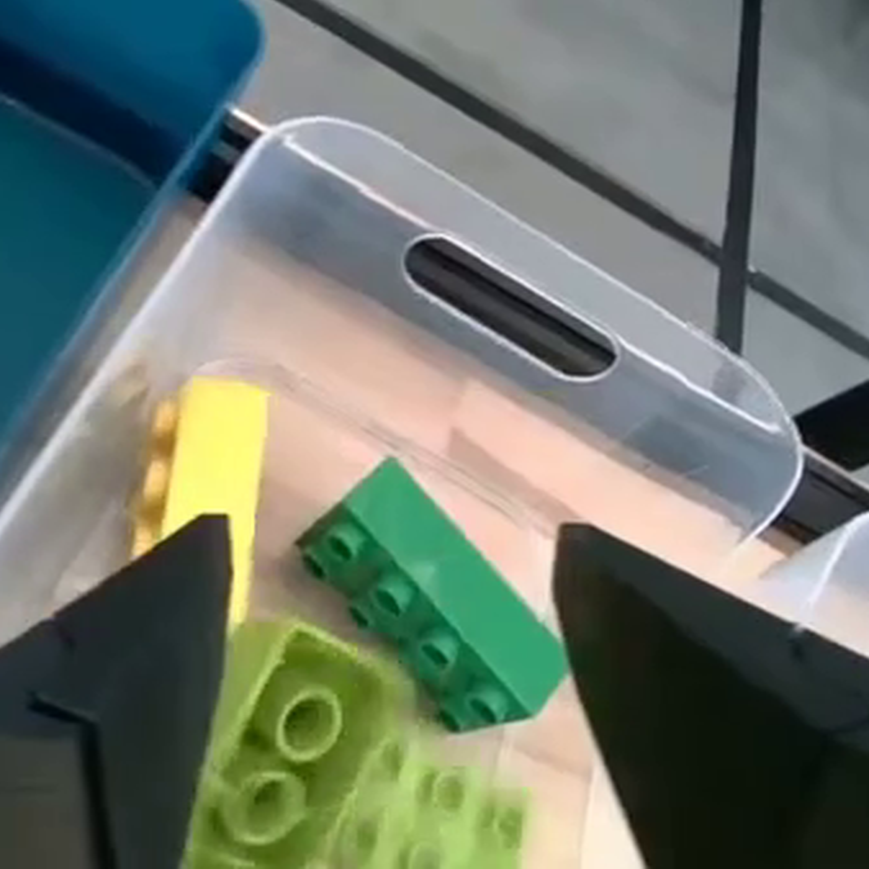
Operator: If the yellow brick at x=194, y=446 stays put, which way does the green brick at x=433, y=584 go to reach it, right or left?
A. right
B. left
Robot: B
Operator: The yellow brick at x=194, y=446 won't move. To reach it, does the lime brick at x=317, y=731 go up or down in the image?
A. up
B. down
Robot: A
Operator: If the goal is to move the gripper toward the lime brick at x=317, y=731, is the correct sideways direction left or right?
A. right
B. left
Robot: B
